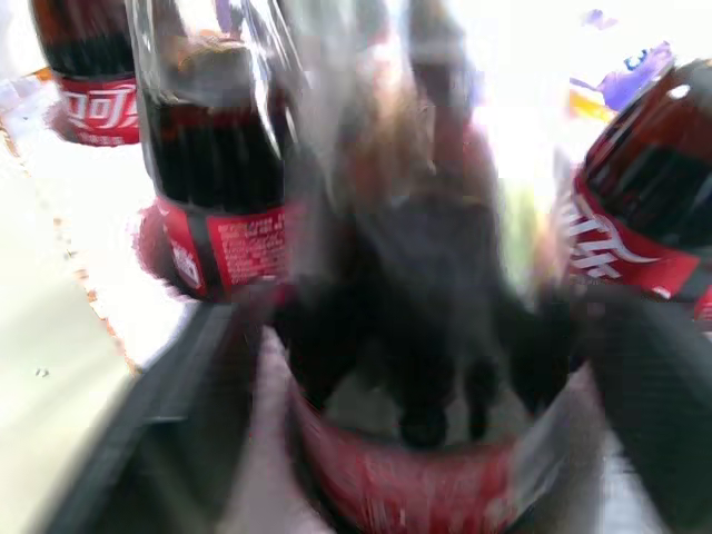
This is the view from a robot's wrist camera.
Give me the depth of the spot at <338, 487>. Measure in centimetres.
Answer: 7.4 cm
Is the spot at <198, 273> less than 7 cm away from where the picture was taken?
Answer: no
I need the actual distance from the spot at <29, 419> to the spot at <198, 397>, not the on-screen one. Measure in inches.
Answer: 7.0 in
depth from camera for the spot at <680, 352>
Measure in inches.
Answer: 2.5 in
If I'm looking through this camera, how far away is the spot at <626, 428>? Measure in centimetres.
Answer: 7.2 cm
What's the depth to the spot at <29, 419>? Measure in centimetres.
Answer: 18.7 cm
